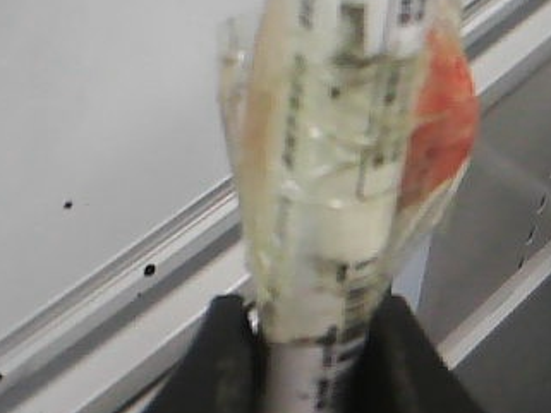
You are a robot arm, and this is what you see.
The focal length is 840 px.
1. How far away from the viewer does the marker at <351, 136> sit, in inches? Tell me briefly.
From the lens, the marker at <351, 136> is about 3.7 in away.
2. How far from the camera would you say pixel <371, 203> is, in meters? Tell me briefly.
Along the camera's viewing axis, pixel <371, 203> is 0.101 m out.
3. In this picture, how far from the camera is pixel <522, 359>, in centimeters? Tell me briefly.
The depth of pixel <522, 359> is 101.5 cm.
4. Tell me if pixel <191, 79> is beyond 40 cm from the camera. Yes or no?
No.
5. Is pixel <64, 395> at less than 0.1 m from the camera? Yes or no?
No.
